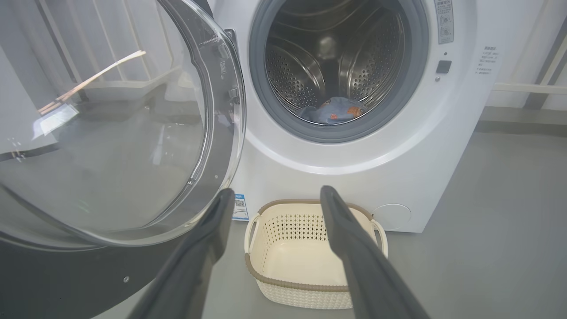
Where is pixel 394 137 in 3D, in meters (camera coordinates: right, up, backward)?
(0.236, 0.037, -0.456)

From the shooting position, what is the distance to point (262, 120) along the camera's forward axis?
47.2 centimetres

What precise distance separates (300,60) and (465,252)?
714 mm

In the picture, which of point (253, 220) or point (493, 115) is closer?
point (253, 220)

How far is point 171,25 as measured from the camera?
0.250 meters

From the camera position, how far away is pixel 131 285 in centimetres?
25.2

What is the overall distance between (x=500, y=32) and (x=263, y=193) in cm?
55.6

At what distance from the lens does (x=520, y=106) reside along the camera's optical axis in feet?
3.819

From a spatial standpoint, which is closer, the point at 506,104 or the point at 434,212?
the point at 434,212

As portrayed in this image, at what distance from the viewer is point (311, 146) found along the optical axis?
0.496m

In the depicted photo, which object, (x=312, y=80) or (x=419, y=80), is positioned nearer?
(x=419, y=80)

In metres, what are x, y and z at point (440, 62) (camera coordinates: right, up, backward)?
(0.277, 0.163, -0.369)

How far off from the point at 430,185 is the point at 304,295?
0.369m

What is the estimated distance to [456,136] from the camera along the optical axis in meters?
0.421

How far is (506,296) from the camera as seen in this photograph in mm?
445

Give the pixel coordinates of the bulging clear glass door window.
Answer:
(110, 124)

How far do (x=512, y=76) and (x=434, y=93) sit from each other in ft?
3.890

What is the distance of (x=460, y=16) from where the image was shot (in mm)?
328
